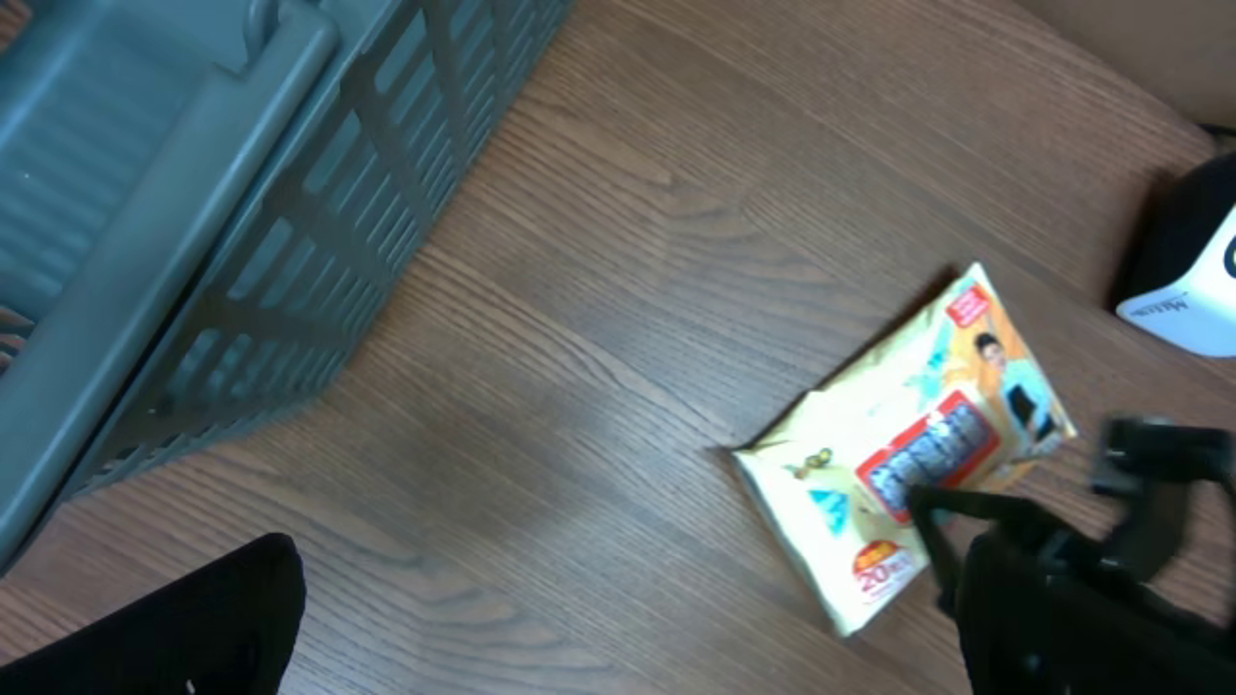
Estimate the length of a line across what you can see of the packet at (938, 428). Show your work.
Actual size ~ 20.3 cm
Opposite edges: (787, 546), (1033, 356)
Size in the image = sqrt((1033 - 787)**2 + (546 - 356)**2) = 311 px
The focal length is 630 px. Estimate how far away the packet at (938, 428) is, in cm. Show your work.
Depth = focal length * actual size / size in the image = 630 * 20.3 / 311 = 41.1 cm
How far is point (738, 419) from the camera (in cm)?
40.1
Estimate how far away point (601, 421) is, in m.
0.391
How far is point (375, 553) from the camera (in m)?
0.369
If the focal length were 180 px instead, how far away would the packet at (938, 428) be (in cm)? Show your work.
Depth = focal length * actual size / size in the image = 180 * 20.3 / 311 = 11.7 cm
